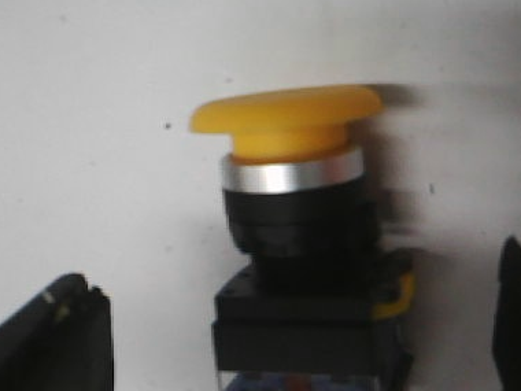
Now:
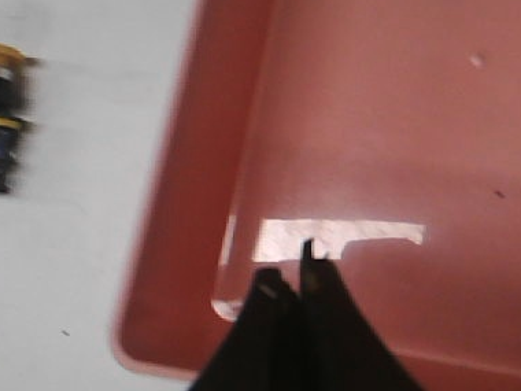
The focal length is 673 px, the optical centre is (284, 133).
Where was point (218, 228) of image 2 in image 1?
out of view
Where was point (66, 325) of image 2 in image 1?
out of view
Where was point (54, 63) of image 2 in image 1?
[439, 92]
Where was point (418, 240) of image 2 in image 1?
out of view
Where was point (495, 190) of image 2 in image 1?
out of view
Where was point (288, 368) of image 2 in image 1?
on the gripper
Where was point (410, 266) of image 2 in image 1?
out of view
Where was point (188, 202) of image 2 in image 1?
out of view
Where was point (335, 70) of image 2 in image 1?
out of view
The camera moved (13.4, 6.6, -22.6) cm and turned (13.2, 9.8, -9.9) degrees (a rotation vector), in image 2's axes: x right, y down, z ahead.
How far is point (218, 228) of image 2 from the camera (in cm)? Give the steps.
Match in image 1: out of view, so can't triangulate
Depth ≈ 32.3 cm
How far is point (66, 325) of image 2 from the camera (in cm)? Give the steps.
Match in image 1: out of view, so can't triangulate
Depth ≈ 34.1 cm
